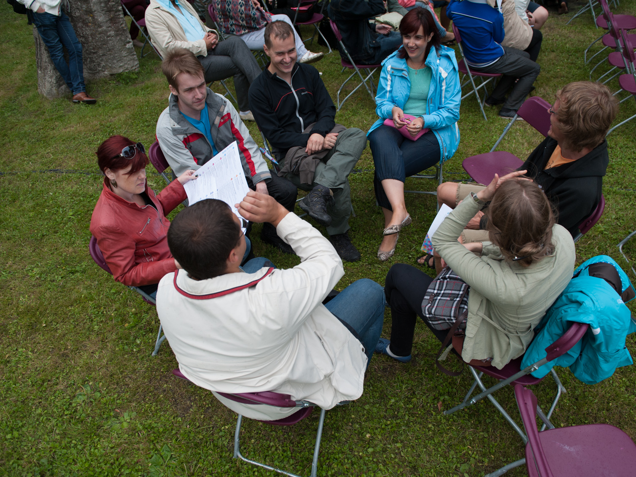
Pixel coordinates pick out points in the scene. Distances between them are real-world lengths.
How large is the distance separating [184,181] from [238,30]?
3.17 m

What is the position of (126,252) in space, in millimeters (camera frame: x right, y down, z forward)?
(-1058, 79, 2233)

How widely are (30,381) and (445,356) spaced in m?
2.72

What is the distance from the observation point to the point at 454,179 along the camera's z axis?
13.6 ft

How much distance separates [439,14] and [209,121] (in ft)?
20.3

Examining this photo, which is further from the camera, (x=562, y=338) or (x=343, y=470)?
(x=343, y=470)

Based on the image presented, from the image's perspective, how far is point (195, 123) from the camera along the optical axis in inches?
115

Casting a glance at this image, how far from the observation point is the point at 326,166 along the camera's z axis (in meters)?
3.12

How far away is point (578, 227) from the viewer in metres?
2.34

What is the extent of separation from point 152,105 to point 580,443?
19.7 ft

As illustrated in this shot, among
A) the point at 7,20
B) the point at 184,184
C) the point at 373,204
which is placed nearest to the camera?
the point at 184,184

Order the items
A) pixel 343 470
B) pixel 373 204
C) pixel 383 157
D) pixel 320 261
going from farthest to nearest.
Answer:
1. pixel 373 204
2. pixel 383 157
3. pixel 343 470
4. pixel 320 261

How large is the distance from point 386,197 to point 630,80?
3436mm

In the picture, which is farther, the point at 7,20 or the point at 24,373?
the point at 7,20

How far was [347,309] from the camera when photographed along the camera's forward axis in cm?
204

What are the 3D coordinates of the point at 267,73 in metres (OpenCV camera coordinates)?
(-0.41, -1.35, 3.26)

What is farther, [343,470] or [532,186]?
[343,470]

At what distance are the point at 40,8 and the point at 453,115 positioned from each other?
536 cm

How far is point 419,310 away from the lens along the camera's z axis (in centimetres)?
206

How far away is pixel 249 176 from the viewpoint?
318 cm

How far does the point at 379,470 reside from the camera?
218cm

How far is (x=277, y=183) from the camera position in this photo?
320cm

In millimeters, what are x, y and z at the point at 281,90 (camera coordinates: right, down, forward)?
(-298, -1222, 3284)
